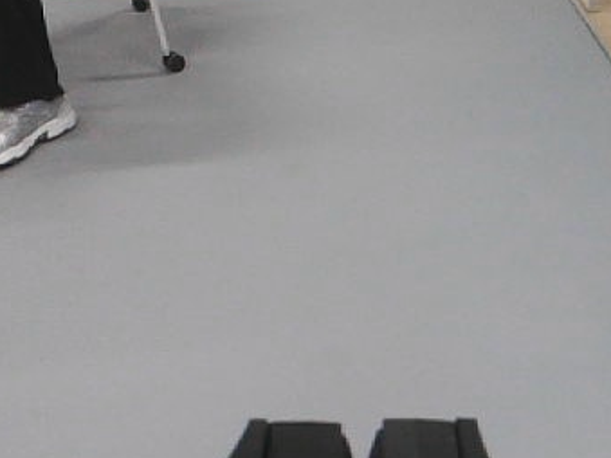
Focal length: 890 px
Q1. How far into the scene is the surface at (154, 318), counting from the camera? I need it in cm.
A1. 158.0cm

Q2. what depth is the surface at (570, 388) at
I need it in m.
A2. 1.334m

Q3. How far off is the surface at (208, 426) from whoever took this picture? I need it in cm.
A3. 135.4cm

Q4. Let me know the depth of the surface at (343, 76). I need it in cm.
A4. 233.2cm

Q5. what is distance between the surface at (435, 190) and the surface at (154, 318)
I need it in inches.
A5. 25.1in

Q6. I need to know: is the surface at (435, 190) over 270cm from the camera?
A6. No

